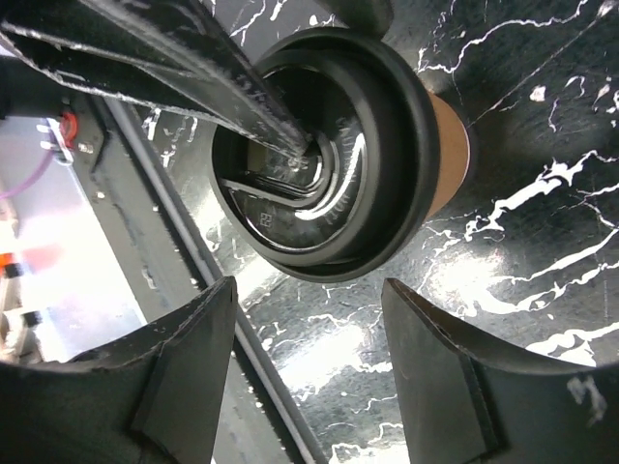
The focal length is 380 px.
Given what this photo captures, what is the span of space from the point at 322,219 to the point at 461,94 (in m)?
0.12

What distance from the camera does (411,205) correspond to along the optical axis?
0.11 m

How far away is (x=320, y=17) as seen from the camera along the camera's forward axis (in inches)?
8.92

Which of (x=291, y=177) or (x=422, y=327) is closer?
(x=422, y=327)

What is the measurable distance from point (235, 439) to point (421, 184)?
0.35 meters

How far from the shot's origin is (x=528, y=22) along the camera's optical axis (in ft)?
0.54

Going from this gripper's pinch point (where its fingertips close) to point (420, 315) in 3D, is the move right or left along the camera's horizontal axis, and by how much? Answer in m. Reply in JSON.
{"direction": "right", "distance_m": 0.031}

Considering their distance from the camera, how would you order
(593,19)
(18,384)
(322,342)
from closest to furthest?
(18,384)
(593,19)
(322,342)

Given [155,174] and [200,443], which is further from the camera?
[155,174]

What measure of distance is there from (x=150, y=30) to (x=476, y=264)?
0.18 m

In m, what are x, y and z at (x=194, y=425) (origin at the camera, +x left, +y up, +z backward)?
(0.030, -0.049, -0.097)

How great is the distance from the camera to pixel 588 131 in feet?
0.52

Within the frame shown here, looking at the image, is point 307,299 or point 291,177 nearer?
point 291,177

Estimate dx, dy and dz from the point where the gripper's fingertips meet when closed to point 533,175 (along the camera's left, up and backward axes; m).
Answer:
(-0.103, 0.047, -0.024)

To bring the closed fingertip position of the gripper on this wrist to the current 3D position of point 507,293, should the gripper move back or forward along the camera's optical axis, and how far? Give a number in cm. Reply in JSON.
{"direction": "forward", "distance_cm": 4.1}

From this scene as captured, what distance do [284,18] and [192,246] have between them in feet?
0.69

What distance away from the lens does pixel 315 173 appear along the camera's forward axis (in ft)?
0.39

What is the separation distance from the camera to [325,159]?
0.379 ft

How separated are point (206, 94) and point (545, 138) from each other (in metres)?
0.15

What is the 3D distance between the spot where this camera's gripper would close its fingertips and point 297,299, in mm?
136

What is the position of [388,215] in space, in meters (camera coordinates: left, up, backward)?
(-0.023, 0.006, -0.115)

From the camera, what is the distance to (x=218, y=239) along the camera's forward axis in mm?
329

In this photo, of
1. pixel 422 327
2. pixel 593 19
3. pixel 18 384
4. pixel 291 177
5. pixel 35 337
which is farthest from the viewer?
pixel 35 337

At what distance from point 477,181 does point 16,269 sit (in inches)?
34.16

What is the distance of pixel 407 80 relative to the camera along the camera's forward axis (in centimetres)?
10.5

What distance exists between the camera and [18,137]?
59.6 cm

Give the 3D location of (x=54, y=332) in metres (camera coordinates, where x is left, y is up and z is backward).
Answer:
(0.458, -0.170, -0.663)
